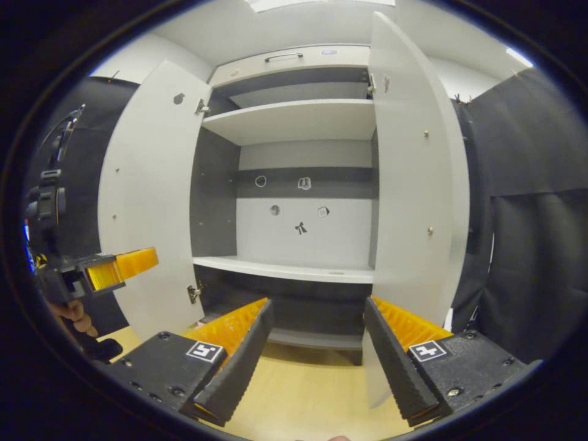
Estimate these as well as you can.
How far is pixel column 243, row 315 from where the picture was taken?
Close to 120 mm.
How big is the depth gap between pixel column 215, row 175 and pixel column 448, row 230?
466 mm more distance.
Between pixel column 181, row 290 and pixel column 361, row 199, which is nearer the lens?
That would be pixel column 181, row 290.
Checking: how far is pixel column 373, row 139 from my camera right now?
Roughly 482 mm from the viewpoint.
